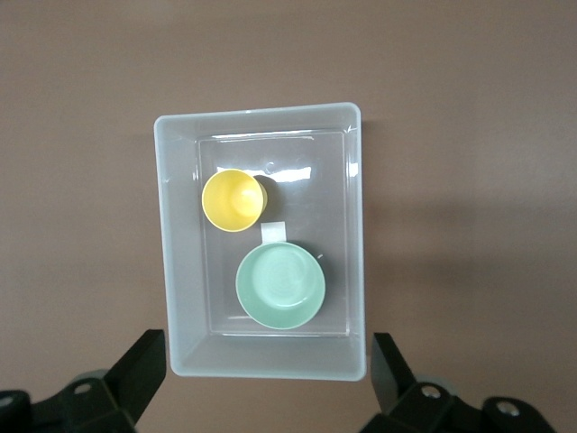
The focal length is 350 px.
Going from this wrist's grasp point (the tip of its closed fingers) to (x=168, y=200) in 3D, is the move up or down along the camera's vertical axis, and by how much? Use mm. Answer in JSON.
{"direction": "up", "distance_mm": 87}

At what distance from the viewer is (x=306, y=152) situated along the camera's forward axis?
49.3 cm

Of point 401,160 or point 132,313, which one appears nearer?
point 401,160

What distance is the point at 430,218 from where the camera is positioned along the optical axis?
48.0 centimetres

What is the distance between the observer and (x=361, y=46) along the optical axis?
47.1 centimetres

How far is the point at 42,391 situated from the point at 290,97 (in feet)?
2.038

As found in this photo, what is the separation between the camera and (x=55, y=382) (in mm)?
573

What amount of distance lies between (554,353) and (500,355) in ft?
0.227

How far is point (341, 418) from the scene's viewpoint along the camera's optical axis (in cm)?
52.2

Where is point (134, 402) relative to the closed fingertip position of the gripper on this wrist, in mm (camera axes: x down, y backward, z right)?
(2, 42, -45)

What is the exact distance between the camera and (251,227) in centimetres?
51.2

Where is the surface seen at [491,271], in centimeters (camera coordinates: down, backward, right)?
(7.1, -47.5, 27.5)

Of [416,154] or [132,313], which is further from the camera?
[132,313]

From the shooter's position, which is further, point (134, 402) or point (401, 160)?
point (401, 160)

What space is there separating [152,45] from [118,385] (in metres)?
0.520

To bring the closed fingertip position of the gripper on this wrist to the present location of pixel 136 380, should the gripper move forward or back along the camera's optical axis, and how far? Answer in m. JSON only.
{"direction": "back", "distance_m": 0.041}

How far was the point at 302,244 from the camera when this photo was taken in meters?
0.506

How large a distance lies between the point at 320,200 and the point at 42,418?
421 mm

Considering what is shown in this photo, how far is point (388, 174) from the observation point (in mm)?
482

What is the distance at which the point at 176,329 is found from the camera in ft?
1.452

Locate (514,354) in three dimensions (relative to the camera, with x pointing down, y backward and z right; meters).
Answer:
(0.186, -0.481, 0.310)

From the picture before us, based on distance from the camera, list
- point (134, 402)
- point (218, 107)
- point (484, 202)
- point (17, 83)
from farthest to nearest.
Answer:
point (17, 83), point (218, 107), point (484, 202), point (134, 402)

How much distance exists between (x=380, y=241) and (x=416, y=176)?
10.2 cm

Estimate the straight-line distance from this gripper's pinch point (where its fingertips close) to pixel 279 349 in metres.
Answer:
0.340

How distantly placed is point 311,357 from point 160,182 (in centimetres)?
29.2

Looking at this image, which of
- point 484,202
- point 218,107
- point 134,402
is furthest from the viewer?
point 218,107

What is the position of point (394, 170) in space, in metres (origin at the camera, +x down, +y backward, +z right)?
(-0.069, -0.480, 0.142)
